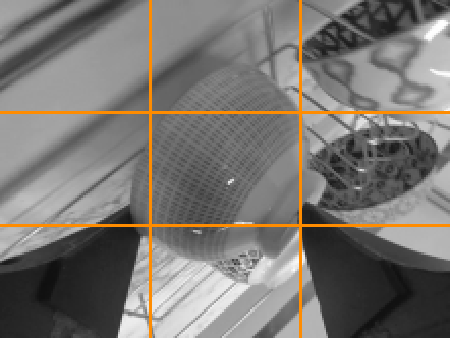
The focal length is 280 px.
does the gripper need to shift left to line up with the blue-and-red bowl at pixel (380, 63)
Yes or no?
No
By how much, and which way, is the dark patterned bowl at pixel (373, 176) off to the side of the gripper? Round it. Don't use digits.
Six inches to the right
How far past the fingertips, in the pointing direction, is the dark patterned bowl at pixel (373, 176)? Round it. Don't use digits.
Three inches
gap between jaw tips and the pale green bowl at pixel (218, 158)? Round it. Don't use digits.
Two inches
